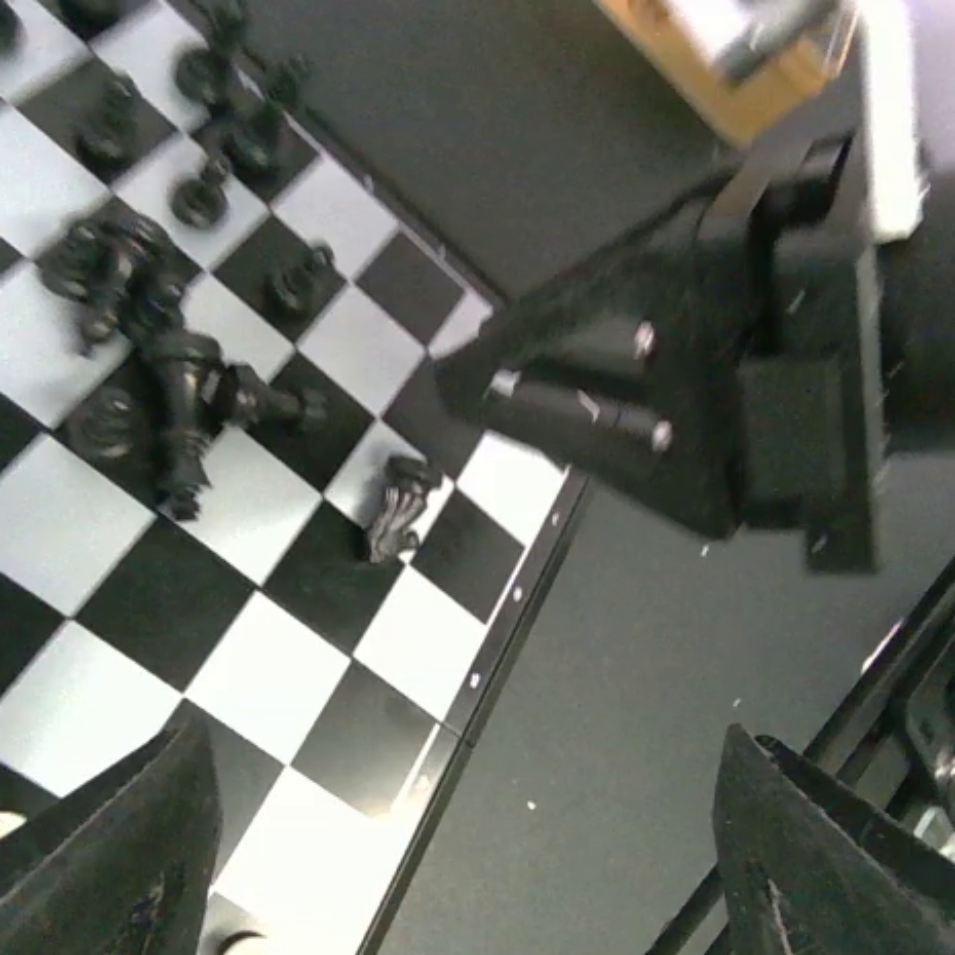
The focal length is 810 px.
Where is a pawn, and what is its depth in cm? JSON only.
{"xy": [200, 206], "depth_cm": 22.0}
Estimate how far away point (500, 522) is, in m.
0.256
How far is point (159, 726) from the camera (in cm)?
18.6
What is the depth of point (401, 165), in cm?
29.5
